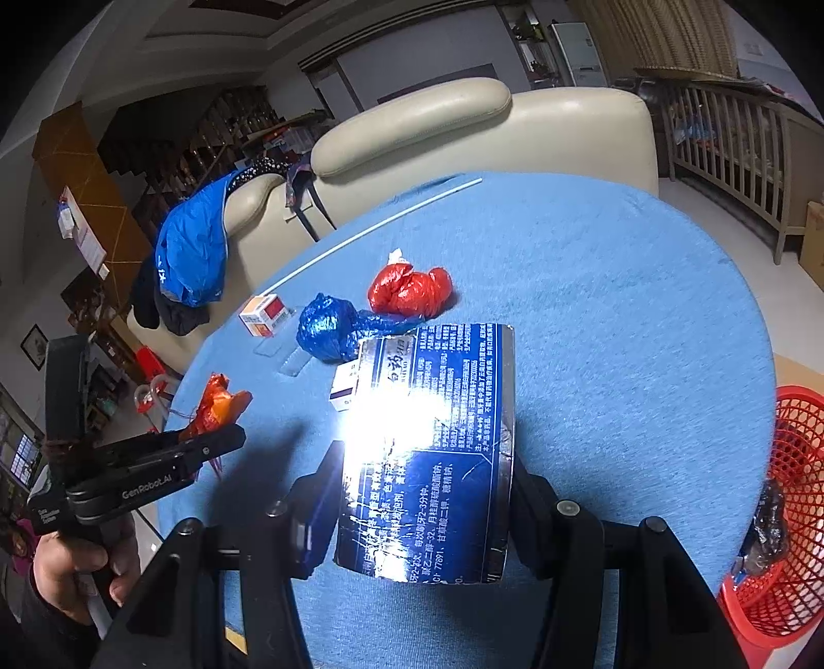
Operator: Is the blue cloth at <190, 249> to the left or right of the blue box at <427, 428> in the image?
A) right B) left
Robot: B
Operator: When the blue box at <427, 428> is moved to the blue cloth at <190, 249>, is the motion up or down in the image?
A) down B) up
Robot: B
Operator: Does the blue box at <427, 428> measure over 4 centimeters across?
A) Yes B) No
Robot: A
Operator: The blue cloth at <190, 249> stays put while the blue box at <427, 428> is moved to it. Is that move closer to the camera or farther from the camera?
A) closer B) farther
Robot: B
